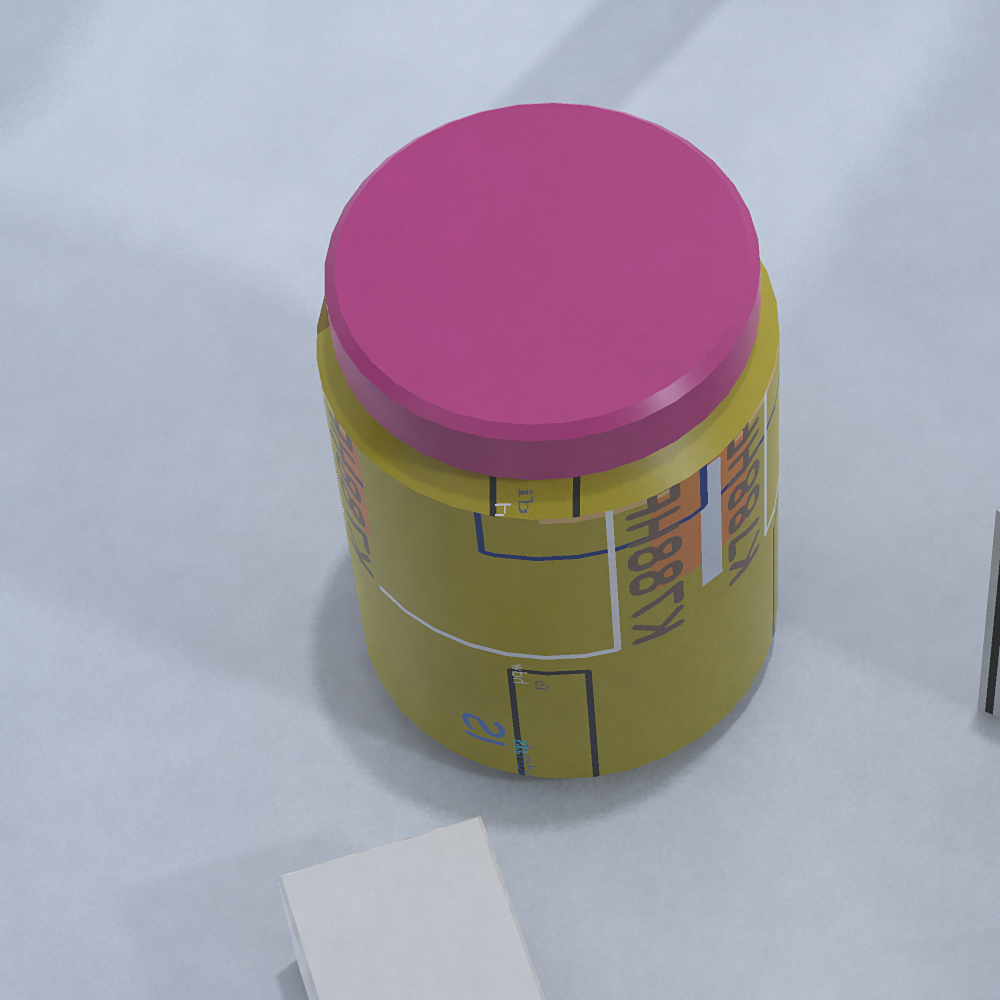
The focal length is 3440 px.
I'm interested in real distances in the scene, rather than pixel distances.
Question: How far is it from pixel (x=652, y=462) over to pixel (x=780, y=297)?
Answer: 5.9 in.

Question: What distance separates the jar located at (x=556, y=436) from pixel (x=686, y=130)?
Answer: 7.9 in.

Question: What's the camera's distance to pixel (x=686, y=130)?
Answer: 29.7 in.

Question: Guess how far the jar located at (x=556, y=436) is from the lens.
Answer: 22.5 in.

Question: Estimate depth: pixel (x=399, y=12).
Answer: 30.8 in.

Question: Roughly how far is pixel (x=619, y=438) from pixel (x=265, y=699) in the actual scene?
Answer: 5.1 in.

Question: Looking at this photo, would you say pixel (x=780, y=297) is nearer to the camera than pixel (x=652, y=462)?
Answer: Nope.

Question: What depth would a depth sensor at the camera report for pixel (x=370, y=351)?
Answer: 22.9 in.

